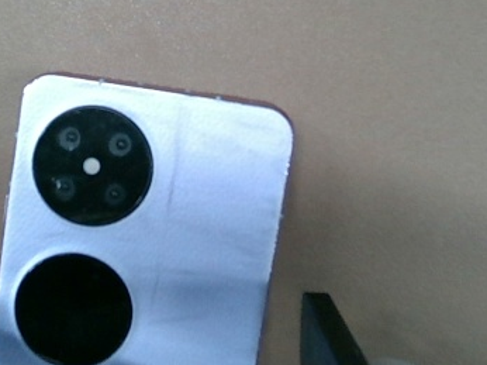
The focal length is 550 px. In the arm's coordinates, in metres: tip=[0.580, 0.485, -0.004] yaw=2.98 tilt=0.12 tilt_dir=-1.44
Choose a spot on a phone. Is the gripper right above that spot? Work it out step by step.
Phone: pixel (140, 243)
Spot straight below the gripper: (146, 306)
Gap right in the image: about -0.001 m
Gap up in the image: about 0.022 m
Image right, in the arm's axes = (cos(yaw), sin(yaw)) = (cos(2.98), sin(2.98)) = (-0.987, 0.161)
Image up, in the arm's axes = (-sin(yaw), cos(yaw)) = (-0.161, -0.987)
Move = gap right * image right + gap up * image up = -0.001 * (-0.987, 0.161) + 0.022 * (-0.161, -0.987) = (-0.003, -0.022) m
Goal = tip + move = (0.580, 0.485) + (-0.003, -0.022) = (0.577, 0.463) m
Distance to move = sqrt((-0.003)^2 + (-0.022)^2) = 0.022 m
Lined up (within 0.02 m)? 0.022 >= 0.02, so no
